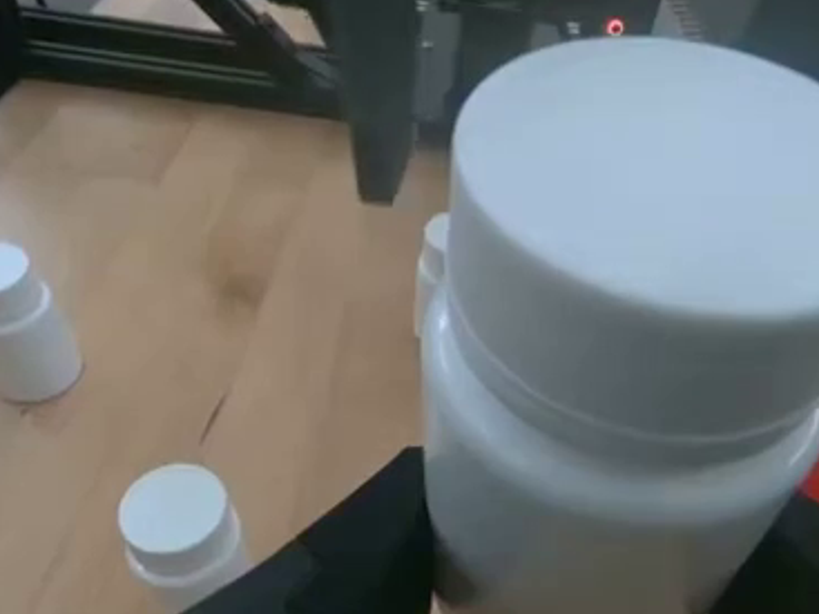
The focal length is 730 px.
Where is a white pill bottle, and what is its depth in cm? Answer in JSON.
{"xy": [692, 213], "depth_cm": 5.8}
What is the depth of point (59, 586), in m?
0.300
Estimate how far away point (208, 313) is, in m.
0.412
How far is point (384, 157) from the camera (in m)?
0.087
